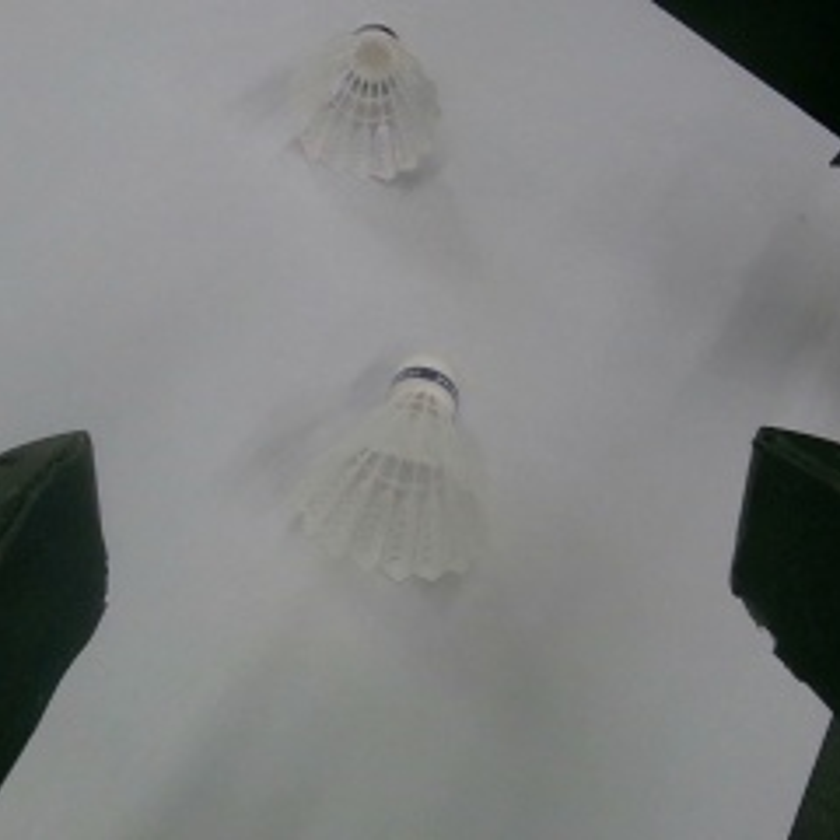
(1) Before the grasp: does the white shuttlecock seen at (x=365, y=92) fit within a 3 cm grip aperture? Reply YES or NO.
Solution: NO
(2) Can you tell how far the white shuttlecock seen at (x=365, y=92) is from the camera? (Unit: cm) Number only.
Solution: 35.4
